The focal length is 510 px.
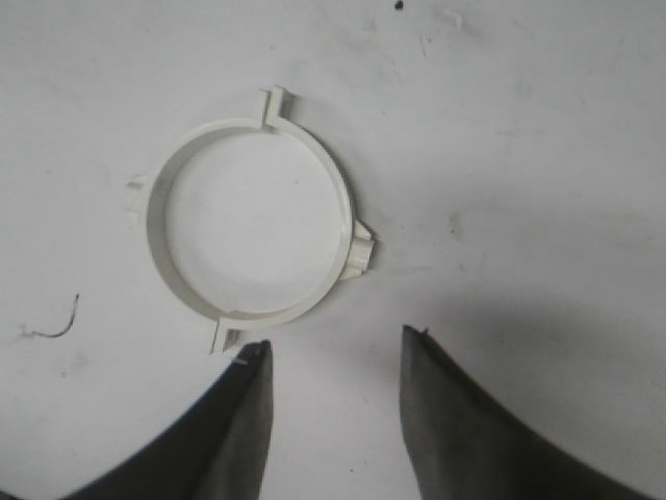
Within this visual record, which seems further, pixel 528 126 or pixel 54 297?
pixel 54 297

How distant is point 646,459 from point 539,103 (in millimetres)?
200

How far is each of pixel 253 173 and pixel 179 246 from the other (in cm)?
6.4

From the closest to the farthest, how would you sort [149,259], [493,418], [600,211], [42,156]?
[493,418] → [600,211] → [149,259] → [42,156]

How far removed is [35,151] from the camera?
32.6cm

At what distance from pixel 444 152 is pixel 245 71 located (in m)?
0.125

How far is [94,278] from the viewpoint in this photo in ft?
1.065

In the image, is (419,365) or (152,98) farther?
(152,98)

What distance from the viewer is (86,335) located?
32.8 cm

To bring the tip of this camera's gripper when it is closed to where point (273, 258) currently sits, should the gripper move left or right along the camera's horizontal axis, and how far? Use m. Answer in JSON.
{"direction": "left", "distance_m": 0.037}

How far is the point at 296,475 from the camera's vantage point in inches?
12.16

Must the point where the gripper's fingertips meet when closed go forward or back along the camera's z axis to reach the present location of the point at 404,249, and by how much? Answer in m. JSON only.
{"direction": "forward", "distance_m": 0.175}

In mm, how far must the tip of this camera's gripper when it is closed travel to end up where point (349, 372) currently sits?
190

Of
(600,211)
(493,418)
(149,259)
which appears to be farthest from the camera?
(149,259)

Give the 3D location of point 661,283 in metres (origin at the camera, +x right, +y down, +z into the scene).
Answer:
(0.174, 0.024, 0.271)

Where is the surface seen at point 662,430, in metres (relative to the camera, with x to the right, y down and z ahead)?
(0.178, 0.103, 0.275)

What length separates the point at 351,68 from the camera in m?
0.290

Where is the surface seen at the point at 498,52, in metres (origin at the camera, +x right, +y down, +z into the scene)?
(0.091, -0.099, 0.277)

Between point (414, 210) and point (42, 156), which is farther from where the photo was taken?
point (42, 156)

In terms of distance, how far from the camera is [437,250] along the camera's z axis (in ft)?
0.947

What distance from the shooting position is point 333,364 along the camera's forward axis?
302mm

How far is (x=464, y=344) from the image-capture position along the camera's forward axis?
0.289m

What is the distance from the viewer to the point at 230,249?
0.310 metres

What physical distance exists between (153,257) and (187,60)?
0.118 m

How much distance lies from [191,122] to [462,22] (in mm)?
164

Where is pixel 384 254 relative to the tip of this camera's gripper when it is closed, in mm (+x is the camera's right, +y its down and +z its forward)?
(29, -22, 177)

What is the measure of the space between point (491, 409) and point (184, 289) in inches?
9.88
